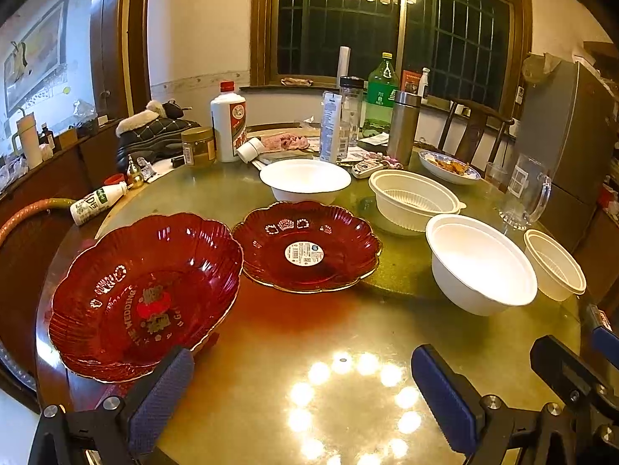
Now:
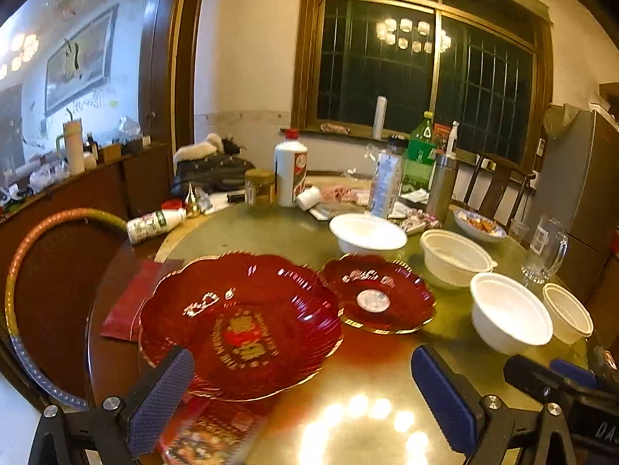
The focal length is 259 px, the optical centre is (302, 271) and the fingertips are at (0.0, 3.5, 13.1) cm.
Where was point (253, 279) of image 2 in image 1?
[164, 243]
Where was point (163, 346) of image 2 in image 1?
[73, 327]
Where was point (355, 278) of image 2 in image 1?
[283, 228]
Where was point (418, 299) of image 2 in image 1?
[358, 248]
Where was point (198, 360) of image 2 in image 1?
[108, 338]
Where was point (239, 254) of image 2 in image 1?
[151, 218]
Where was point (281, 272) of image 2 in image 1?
[189, 231]
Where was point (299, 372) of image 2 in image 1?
[196, 341]
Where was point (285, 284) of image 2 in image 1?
[193, 244]
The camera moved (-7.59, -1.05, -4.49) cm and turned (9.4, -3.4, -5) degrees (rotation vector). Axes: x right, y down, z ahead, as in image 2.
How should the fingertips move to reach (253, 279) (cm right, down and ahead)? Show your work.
In image 1: (164, 243)
Lens distortion: too large to triangulate
Estimated depth ≈ 31.6 cm
Right of the camera = (x - centre x) · depth / focal length = (253 - 302) · 31.6 / 259 = -6.0 cm
Down from the camera = (y - centre y) · depth / focal length = (279 - 271) · 31.6 / 259 = 1.0 cm
From the fingertips = (right, down, depth) - fingertips = (-6.0, 1.0, 31.6) - (0.0, 3.5, 13.1) = (-6.0, -2.5, 18.5) cm
If I closed now, would that point be between the fingertips? no
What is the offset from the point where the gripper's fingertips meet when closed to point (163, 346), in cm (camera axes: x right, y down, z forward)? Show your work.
In image 1: (73, 327)
Lens distortion: too large to triangulate
Estimated depth ≈ 21.5 cm
Right of the camera ≈ -13.3 cm
Down from the camera ≈ 7.1 cm
From the fingertips = (right, down, depth) - fingertips = (-13.3, 7.1, 21.5) - (0.0, 3.5, 13.1) = (-13.3, 3.6, 8.4) cm
If I closed now, would that point be between the fingertips? no
